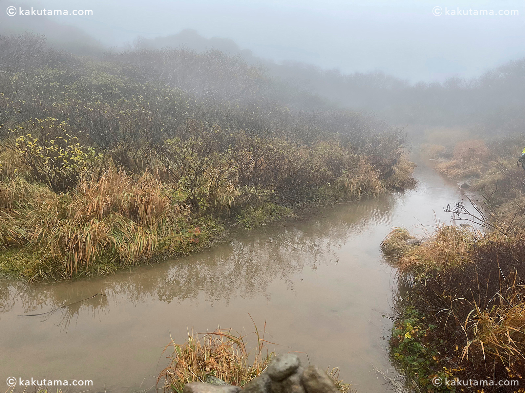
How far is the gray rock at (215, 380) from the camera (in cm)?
226.7
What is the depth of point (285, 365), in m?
1.891
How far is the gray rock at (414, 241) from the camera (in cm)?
559.4
